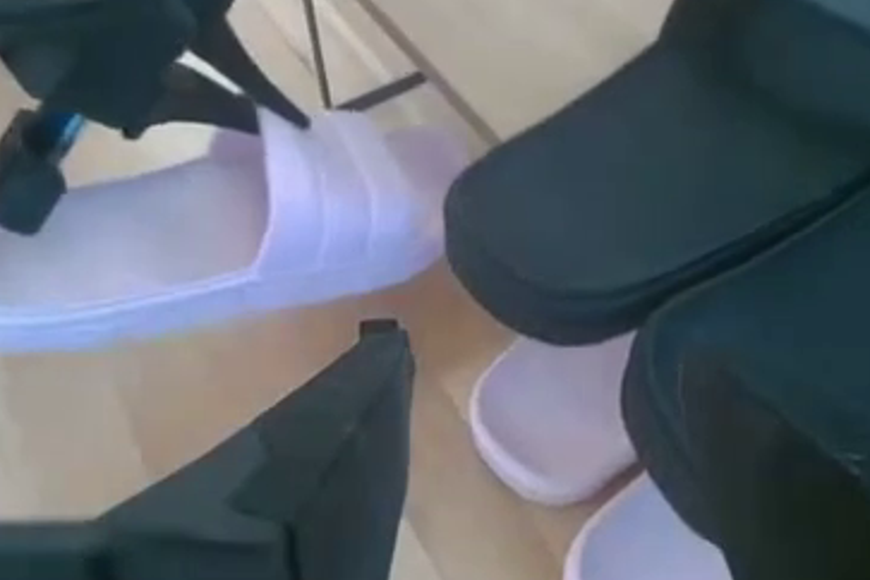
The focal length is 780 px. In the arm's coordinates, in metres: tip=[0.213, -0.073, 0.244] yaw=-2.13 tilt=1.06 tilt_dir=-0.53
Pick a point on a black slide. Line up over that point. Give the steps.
Black slide: at (744, 123)
Where the gripper would land: below the picture
Gap right in the picture ≈ 0.073 m
Gap up in the picture ≈ 0.149 m
Picture right, in the arm's axes = (cos(yaw), sin(yaw)) = (cos(-2.13), sin(-2.13)) = (-0.531, -0.848)
Picture up, in the arm's axes = (-sin(yaw), cos(yaw)) = (0.848, -0.531)
Move = gap right × picture right + gap up × picture up = 0.073 × (-0.531, -0.848) + 0.149 × (0.848, -0.531) = (0.088, -0.141) m
New position = tip + move = (0.213, -0.073) + (0.088, -0.141) = (0.301, -0.214) m
Length of the move = √(0.088² + (-0.141)²) = 0.166 m
Lined up before the move (within 0.02 m)? 0.166 ≥ 0.02, so no
